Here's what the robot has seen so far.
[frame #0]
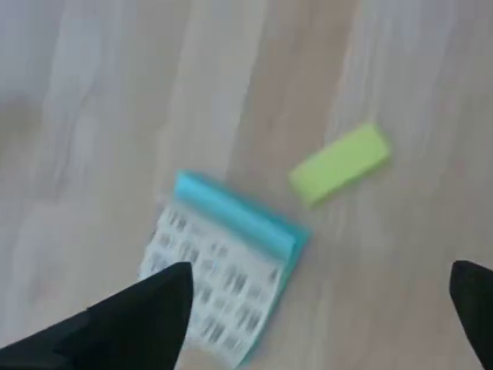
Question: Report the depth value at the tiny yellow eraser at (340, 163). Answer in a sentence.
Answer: The distance from the camera to the tiny yellow eraser at (340, 163) is 18.0 cm.

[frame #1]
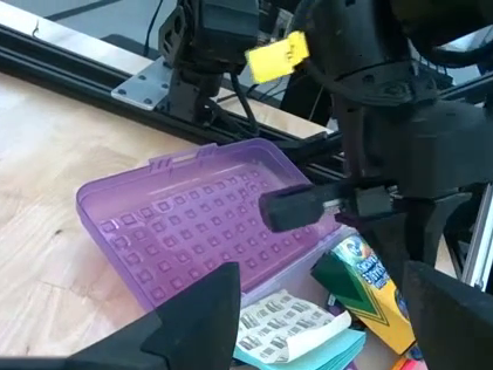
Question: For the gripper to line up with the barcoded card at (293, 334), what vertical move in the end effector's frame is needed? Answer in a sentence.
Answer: Looking through the wrist camera, the vertical separation between the gripper's forward line and the barcoded card at (293, 334) is 10.8 cm down.

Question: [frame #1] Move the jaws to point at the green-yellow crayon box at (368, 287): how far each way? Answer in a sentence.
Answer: Lining the jaws up with the green-yellow crayon box at (368, 287) requires a translation of 5.2 cm right and 10.4 cm down.

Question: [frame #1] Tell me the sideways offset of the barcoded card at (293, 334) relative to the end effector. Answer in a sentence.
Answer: Relative to the jaws, the side-to-side position of the barcoded card at (293, 334) is 0.8 cm left.

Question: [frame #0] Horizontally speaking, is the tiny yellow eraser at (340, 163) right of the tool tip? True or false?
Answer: True

